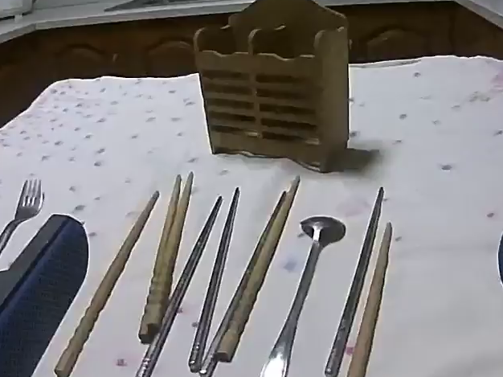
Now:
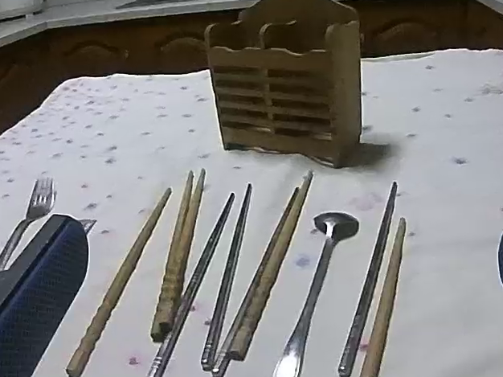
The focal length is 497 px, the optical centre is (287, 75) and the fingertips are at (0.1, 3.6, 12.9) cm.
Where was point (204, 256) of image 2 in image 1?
[192, 259]
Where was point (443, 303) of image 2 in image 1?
[431, 306]
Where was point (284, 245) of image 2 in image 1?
[270, 249]
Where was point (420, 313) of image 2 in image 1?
[408, 317]
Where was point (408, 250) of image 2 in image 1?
[394, 255]
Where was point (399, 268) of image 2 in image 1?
[385, 273]
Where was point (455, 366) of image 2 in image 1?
[442, 369]
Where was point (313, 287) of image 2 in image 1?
[300, 291]
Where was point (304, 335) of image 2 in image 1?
[290, 338]
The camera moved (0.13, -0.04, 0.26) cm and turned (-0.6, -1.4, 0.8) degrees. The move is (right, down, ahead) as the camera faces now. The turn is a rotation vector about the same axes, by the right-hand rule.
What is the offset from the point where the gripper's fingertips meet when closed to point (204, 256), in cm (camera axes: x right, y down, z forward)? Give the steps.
Same point in image 1: (192, 259)
Lens distortion: too large to triangulate
Estimated depth ≈ 33.6 cm
Right of the camera ≈ -6.0 cm
Down from the camera ≈ 13.0 cm
Offset = (right, down, depth) - fingertips = (-6.0, 13.0, 33.6) - (0.1, 3.6, 12.9) = (-6.1, 9.4, 20.7) cm
Would the fingertips close on that exact spot? no
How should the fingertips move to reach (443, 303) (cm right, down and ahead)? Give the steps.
Same point in image 1: (431, 306)
Lens distortion: too large to triangulate
Estimated depth ≈ 26.3 cm
Right of the camera ≈ 9.2 cm
Down from the camera ≈ 13.6 cm
Offset = (right, down, depth) - fingertips = (9.2, 13.6, 26.3) - (0.1, 3.6, 12.9) = (9.1, 10.0, 13.4) cm
Would the fingertips close on that exact spot? no
